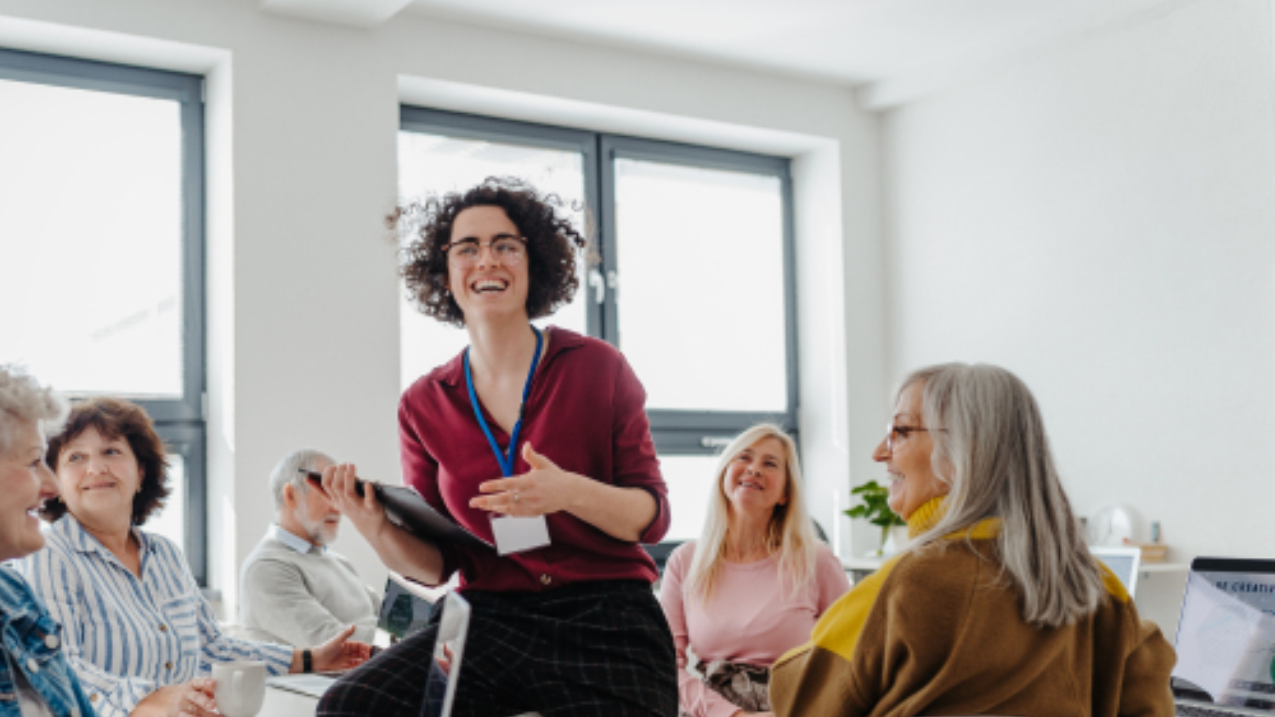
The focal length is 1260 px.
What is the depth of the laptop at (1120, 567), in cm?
432.4
